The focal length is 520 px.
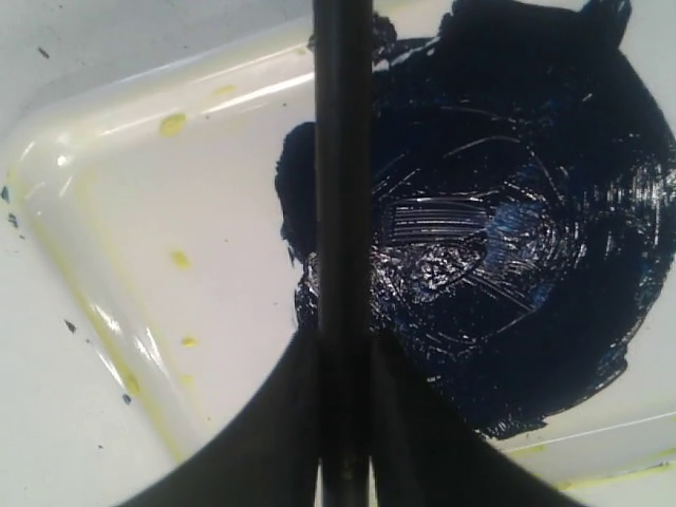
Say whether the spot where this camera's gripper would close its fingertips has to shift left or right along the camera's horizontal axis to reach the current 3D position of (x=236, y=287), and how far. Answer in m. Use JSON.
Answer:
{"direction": "left", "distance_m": 0.037}

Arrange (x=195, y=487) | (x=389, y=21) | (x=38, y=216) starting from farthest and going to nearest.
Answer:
(x=38, y=216) → (x=389, y=21) → (x=195, y=487)

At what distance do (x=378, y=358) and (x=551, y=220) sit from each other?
3.76 inches

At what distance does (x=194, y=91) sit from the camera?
0.154 meters

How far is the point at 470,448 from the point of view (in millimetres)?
72

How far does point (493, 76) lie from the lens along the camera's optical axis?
0.152m

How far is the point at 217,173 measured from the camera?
0.165 m

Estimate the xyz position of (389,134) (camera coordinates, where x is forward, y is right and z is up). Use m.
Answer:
(0.159, 0.016, 0.029)

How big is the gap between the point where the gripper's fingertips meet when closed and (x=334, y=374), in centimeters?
2.1

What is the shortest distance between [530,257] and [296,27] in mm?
104

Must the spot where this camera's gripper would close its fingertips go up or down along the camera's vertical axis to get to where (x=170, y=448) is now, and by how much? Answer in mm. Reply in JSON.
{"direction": "down", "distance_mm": 54}

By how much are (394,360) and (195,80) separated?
0.101 meters

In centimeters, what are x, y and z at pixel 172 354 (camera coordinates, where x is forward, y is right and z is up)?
(19.4, -6.1, -4.6)

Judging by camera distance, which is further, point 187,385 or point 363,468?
point 187,385

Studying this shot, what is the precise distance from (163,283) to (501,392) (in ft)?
0.428

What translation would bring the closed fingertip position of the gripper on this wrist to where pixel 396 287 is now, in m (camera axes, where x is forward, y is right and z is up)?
(0.059, 0.019, 0.012)

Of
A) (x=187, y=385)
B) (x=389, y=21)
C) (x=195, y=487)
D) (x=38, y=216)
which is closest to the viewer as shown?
(x=195, y=487)

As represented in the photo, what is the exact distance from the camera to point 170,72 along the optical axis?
15.2 centimetres

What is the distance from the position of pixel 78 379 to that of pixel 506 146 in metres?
0.178

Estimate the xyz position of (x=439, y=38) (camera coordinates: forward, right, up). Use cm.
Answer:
(14.8, 2.9, 5.4)

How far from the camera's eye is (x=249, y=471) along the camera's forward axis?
0.067m

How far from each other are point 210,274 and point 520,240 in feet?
0.344

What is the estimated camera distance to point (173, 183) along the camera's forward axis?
6.56 inches

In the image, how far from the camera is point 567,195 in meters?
0.165

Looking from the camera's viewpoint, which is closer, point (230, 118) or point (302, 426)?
point (302, 426)

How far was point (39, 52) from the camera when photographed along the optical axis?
154mm

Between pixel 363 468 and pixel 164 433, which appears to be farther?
pixel 164 433
